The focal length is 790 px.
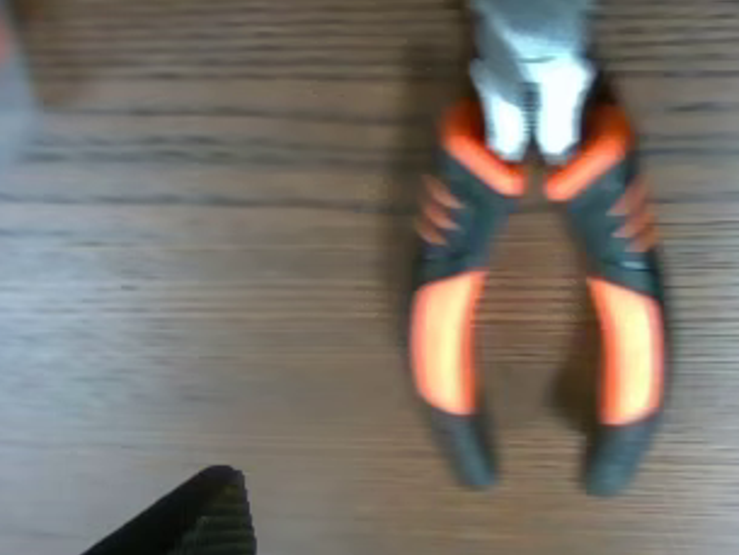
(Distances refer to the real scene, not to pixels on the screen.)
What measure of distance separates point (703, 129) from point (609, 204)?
0.078 ft

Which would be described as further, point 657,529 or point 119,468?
point 119,468

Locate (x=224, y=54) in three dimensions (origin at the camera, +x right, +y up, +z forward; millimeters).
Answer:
(-26, 42, 150)

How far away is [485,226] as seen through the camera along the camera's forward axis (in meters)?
0.14

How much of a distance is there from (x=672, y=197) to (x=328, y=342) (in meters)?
0.09

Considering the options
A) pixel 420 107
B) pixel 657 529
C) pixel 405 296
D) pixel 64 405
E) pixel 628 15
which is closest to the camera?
pixel 628 15

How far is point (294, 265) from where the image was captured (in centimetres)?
17.6

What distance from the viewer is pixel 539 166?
0.14 metres

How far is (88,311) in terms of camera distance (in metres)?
0.20

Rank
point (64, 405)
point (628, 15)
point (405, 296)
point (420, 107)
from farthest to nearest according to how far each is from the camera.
point (64, 405) → point (405, 296) → point (420, 107) → point (628, 15)

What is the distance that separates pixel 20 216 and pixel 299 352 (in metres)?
0.07

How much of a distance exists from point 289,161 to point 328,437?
0.259 feet

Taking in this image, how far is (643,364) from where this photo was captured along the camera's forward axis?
0.489 feet

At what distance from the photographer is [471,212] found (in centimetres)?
14.0

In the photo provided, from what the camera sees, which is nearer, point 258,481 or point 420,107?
point 420,107

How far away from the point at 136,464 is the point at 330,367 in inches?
2.84

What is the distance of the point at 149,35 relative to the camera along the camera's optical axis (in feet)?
0.50

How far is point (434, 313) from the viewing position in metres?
0.15

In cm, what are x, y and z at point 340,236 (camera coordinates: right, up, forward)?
(-0.5, 0.9, 16.8)

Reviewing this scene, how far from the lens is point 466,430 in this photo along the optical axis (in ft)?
0.56

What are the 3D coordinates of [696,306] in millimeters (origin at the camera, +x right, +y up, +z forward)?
(68, -6, 157)

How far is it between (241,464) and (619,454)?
4.04 inches

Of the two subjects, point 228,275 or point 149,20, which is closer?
point 149,20
